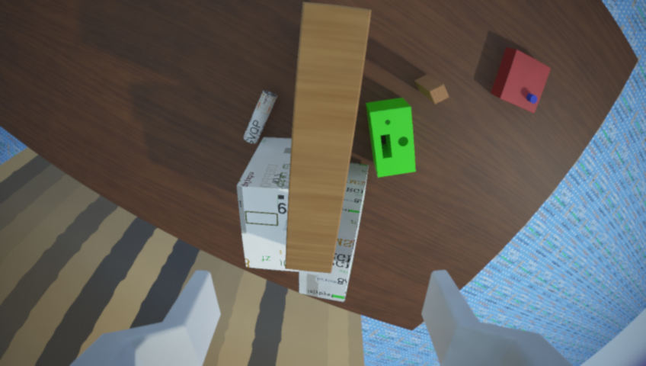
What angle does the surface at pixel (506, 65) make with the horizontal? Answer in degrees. 90 deg.
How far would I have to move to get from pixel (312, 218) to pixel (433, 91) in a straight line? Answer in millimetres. 206 mm.
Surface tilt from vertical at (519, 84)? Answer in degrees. 90 deg.
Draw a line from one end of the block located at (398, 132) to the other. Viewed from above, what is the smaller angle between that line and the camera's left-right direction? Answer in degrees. 79 deg.
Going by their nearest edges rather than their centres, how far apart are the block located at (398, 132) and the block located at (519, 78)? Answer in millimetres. 119 mm.
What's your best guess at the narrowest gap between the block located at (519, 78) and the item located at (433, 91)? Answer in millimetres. 83 mm.
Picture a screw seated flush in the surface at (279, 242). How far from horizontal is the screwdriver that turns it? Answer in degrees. 90 deg.
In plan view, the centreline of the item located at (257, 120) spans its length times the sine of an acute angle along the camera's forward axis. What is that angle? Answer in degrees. 63 deg.
